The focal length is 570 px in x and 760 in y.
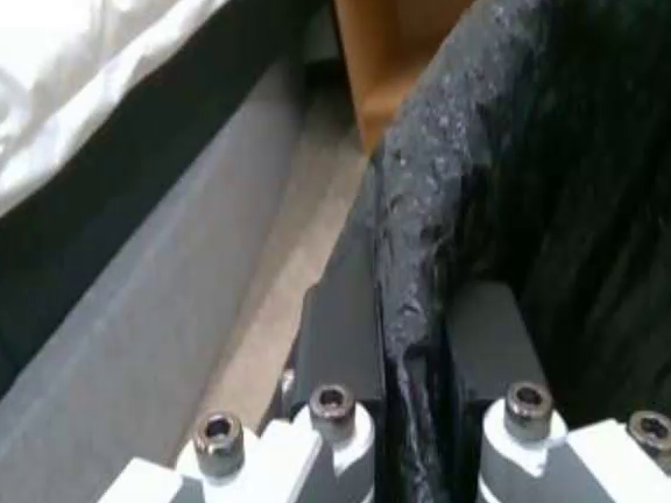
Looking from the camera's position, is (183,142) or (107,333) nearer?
(107,333)

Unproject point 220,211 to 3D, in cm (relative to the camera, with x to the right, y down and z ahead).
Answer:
(-16.0, -4.2, 81.2)

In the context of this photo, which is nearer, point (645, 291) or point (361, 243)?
point (361, 243)

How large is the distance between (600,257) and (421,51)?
1.080 m

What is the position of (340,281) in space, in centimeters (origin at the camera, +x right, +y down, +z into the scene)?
(0.1, 0.5, 12.3)

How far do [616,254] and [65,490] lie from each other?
1.733ft

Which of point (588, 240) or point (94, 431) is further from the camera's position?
point (94, 431)

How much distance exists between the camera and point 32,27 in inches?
18.98

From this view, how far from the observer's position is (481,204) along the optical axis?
12.8 cm

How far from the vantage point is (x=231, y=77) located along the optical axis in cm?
85.1

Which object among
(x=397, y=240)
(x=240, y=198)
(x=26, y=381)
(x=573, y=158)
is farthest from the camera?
(x=240, y=198)

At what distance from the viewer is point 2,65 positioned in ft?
1.502

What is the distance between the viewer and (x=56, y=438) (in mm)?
539

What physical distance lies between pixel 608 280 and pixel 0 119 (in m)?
0.456

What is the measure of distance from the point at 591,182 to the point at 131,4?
528 millimetres

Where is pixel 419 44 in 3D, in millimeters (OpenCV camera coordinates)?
(186, -338, 1252)

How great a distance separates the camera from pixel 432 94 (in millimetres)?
131

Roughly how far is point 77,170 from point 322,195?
514 millimetres

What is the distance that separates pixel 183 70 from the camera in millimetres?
734

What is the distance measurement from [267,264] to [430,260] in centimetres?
82.2

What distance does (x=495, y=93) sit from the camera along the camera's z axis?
12.9 cm

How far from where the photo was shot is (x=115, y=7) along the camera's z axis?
563mm

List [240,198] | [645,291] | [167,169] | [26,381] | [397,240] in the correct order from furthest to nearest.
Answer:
[240,198] > [167,169] > [26,381] > [645,291] > [397,240]
